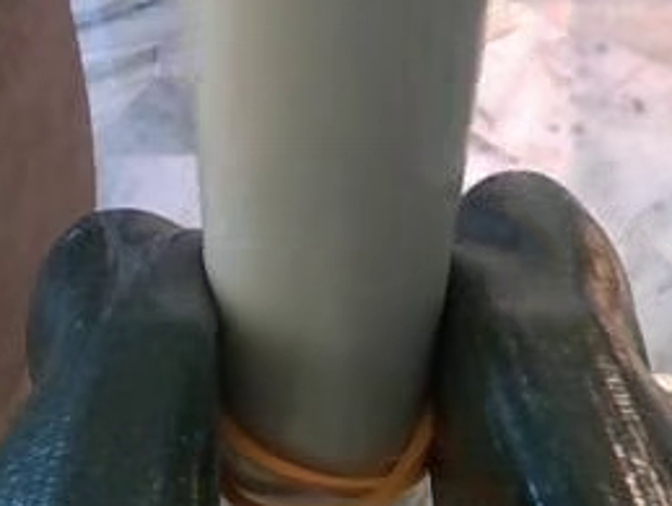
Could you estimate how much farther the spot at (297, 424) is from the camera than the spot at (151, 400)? ~2.0 centimeters.
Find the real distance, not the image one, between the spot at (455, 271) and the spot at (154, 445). ~3.1 centimeters.
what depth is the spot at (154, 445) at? ~6.5 centimeters.
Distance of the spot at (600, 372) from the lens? ~7.1 centimeters.
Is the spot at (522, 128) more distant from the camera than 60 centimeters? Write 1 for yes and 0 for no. 1
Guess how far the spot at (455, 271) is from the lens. ~8.6 centimeters.
